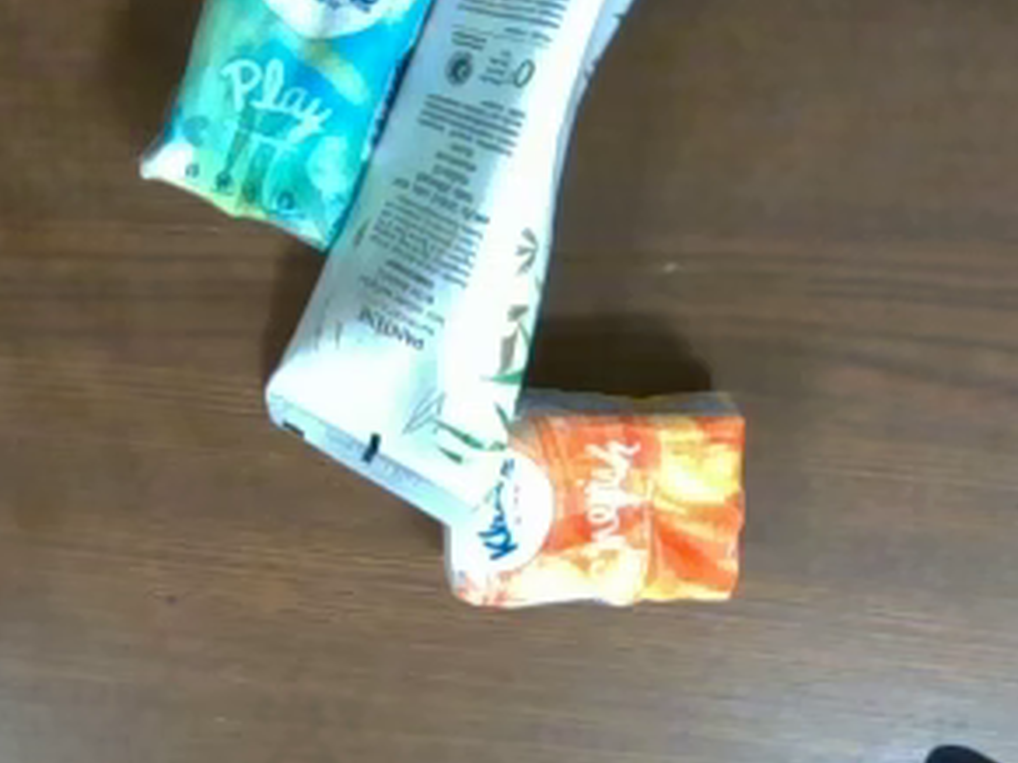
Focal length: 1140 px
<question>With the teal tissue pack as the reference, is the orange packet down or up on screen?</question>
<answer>Down</answer>
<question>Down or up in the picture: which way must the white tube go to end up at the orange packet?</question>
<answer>Down</answer>
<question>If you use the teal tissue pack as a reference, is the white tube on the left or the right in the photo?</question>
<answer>Right</answer>
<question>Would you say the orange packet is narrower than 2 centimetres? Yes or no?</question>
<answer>No</answer>
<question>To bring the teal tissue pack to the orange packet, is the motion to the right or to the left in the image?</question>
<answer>Right</answer>
